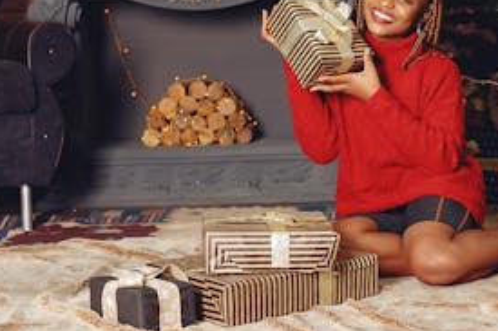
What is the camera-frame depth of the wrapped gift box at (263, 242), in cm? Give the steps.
Edges: (202, 244), (340, 238)
Physical size parallel to the image plane ≈ 35.2 cm
Size in the image = √((340 - 202)² + (244 - 238)²) = 138 px
Focal length ≈ 1240 px
Depth = focal length × physical size / size in the image = 1240 × 35.2 / 138 = 316.3 cm
